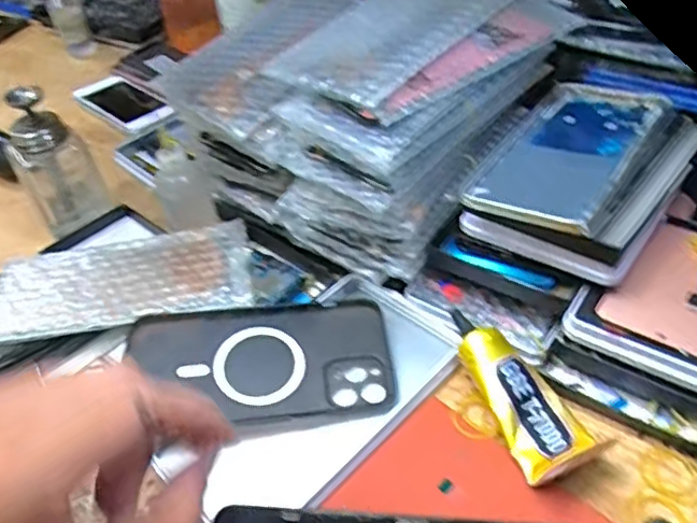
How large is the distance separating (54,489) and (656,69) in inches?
16.59

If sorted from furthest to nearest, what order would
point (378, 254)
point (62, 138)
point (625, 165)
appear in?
point (62, 138) > point (378, 254) > point (625, 165)

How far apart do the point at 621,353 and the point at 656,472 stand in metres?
0.064

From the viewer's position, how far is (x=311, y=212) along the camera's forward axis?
425 millimetres

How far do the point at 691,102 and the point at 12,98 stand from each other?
458 millimetres

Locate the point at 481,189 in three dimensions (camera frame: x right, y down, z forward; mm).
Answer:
(77, -42, 383)

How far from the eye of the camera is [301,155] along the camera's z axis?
409 millimetres

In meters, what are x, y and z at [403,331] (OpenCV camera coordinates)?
(0.036, 0.046, 0.427)

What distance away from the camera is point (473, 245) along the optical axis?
41.8cm

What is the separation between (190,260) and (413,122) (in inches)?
7.60

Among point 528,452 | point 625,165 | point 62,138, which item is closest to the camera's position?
point 528,452

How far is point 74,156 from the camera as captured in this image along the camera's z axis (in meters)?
0.505

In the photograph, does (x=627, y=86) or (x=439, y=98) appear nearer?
(x=439, y=98)

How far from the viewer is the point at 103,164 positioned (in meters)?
0.622

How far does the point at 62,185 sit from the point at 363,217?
26.3cm

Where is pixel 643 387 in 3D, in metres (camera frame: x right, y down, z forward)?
(0.163, 0.070, 0.364)

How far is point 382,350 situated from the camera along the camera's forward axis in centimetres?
41.7

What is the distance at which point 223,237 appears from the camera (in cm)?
48.1

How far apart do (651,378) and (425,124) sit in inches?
7.40

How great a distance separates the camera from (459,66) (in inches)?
15.39

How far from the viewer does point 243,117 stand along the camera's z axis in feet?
1.384

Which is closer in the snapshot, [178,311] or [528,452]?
[528,452]
